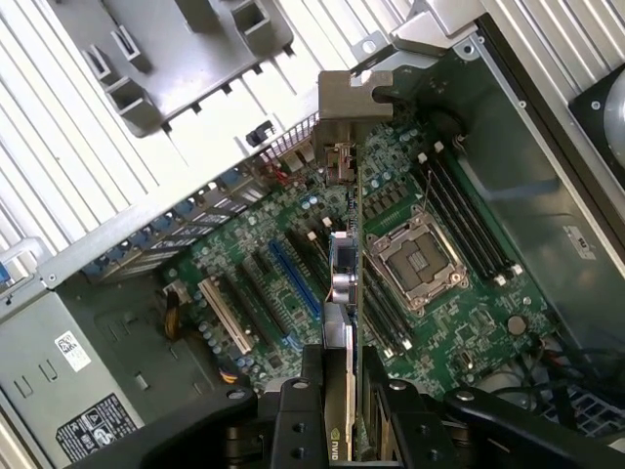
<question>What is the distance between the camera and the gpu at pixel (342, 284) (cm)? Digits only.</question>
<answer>16.4</answer>
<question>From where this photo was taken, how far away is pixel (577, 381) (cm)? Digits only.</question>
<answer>39.9</answer>
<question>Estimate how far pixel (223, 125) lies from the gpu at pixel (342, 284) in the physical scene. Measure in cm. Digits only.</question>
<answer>31.3</answer>
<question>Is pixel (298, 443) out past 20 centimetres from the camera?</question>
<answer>No.</answer>
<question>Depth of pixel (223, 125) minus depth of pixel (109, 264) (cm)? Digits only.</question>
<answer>12.7</answer>
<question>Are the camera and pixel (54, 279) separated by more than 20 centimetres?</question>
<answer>Yes.</answer>
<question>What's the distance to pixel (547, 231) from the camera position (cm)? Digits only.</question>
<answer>32.6</answer>
